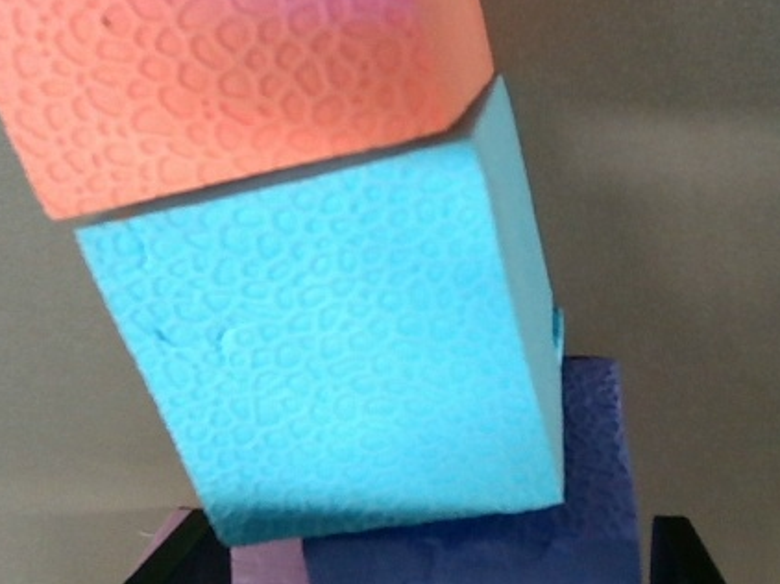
Distance from the end of the fingers to the light blue block @ (339, 333), please. Measure in centimeters. Use a full sentence.
Answer: The gap between the jaw tips and the light blue block @ (339, 333) is about 8.4 centimetres.
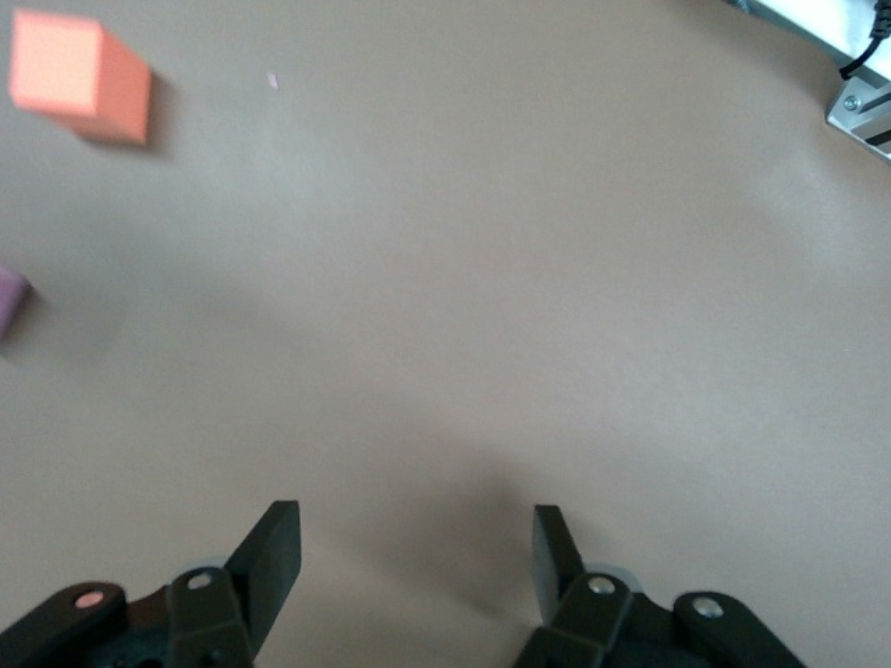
Distance from the end of the fingers to the orange block, please. Measure in centimeters. Use a full sentence.
Answer: The gap between the jaw tips and the orange block is about 41.4 centimetres.
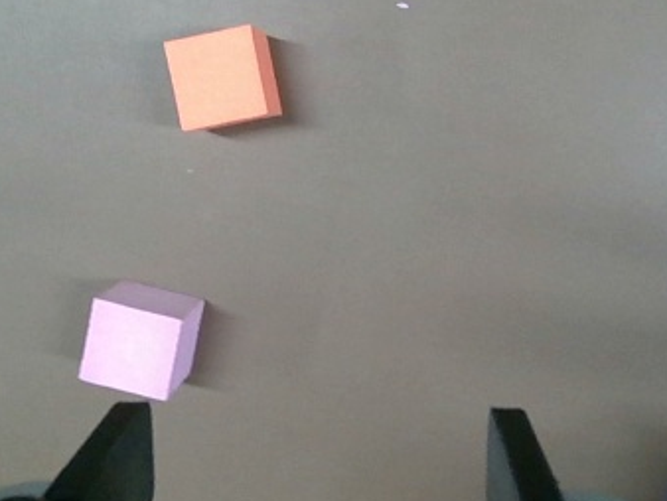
Distance from the end of the fingers to the pink block @ (145, 328), please. Measure in centimeters. Use a full sentence.
Answer: The gap between the jaw tips and the pink block @ (145, 328) is about 38.7 centimetres.
